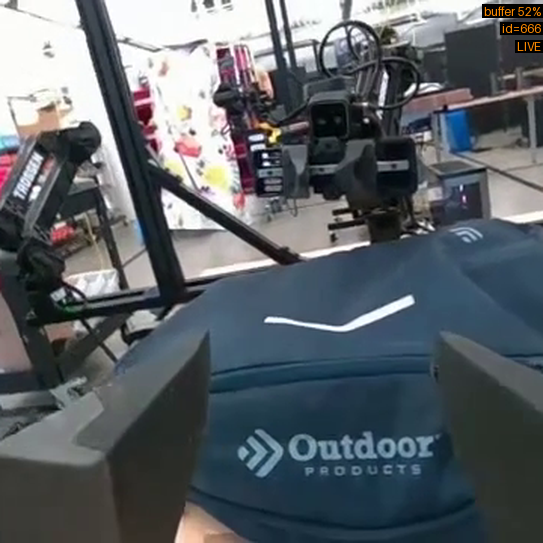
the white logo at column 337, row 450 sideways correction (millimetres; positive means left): -22
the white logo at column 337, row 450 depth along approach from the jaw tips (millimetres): 135
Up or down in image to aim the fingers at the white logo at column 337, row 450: down
